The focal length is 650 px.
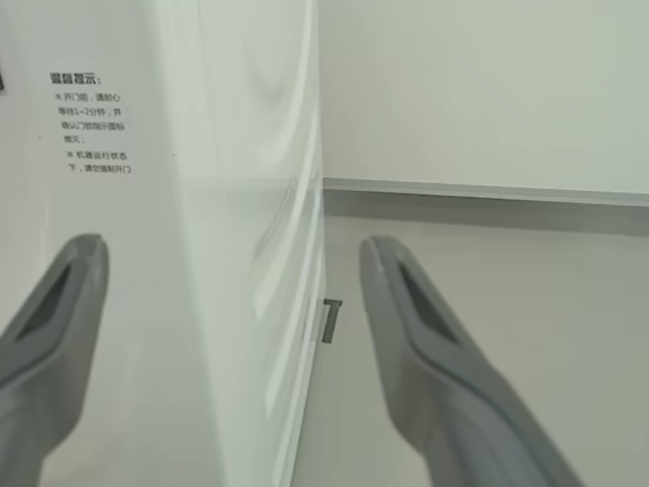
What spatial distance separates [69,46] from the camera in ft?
0.816

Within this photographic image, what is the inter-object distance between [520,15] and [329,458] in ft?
1.961

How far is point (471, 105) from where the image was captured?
939 millimetres

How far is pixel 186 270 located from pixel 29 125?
0.099m

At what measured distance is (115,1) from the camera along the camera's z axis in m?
0.239

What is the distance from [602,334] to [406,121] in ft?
1.247

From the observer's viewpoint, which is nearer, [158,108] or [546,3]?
[158,108]

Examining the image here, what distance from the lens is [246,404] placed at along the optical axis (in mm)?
430

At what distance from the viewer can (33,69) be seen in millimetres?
254

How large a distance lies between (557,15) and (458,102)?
0.515 ft

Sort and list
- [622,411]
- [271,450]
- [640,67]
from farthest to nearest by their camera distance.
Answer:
[640,67], [622,411], [271,450]

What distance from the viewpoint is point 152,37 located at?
24.6 cm

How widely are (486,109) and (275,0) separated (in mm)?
530

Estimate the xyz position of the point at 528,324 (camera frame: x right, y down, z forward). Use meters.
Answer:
(0.253, 0.102, 0.880)

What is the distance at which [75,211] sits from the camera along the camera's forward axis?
0.949ft

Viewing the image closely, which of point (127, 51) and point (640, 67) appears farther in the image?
point (640, 67)

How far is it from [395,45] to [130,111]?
27.53 inches

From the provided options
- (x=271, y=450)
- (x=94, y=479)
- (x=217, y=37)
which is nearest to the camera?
(x=217, y=37)

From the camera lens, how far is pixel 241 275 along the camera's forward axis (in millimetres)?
399

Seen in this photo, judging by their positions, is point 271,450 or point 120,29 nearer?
point 120,29

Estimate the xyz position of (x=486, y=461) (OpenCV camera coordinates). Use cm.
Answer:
(1.7, 2.4, 7.5)

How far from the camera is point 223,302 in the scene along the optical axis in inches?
14.06

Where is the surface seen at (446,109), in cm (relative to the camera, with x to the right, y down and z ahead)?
(16.3, -19.0, 94.4)
